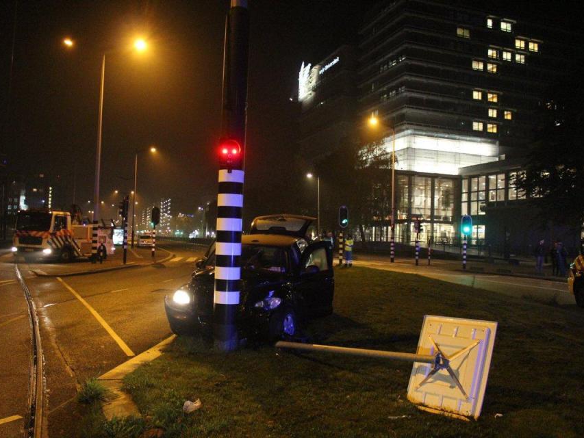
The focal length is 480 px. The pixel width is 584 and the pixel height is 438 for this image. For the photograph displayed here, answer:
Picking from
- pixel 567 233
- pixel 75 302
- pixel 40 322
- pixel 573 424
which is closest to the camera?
pixel 573 424

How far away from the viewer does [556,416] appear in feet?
13.8

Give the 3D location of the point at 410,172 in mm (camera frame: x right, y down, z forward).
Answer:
(15457, -6032, 63190)

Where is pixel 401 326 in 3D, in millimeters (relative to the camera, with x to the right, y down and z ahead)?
(1788, 1763, 7899)

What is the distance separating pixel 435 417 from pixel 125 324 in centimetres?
631

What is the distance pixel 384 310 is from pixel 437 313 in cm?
99

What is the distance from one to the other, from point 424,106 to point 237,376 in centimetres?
6779

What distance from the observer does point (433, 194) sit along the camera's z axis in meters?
64.1

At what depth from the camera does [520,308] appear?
10478 mm

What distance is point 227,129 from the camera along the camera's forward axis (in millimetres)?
6687

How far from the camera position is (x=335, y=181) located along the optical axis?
1961 inches

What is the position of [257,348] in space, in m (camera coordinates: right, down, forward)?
(-0.48, 1.77, 6.55)

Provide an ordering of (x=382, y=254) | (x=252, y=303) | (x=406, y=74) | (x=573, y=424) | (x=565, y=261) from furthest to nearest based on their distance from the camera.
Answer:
(x=406, y=74)
(x=382, y=254)
(x=565, y=261)
(x=252, y=303)
(x=573, y=424)

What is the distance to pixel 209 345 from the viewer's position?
670 centimetres

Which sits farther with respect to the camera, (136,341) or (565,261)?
(565,261)

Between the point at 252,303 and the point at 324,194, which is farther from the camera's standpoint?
the point at 324,194

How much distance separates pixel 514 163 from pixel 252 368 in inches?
1997

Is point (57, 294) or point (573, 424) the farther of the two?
point (57, 294)

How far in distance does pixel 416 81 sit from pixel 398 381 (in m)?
67.9

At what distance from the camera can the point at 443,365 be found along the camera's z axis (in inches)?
172

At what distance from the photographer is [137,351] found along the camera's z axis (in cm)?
685

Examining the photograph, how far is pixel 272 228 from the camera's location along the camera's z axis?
10743 mm

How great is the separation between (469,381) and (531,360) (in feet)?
7.59
